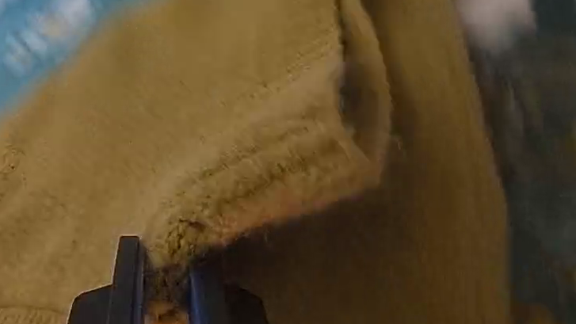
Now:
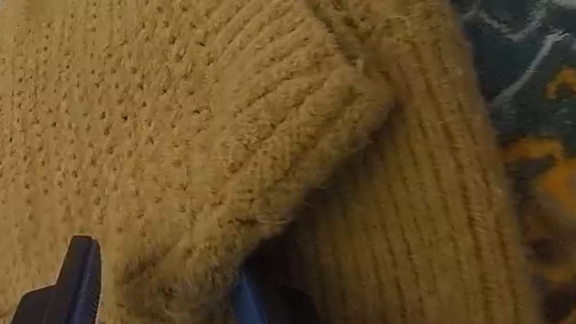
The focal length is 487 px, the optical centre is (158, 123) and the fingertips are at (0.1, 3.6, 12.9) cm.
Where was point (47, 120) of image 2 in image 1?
[119, 169]
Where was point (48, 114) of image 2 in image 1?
[121, 163]
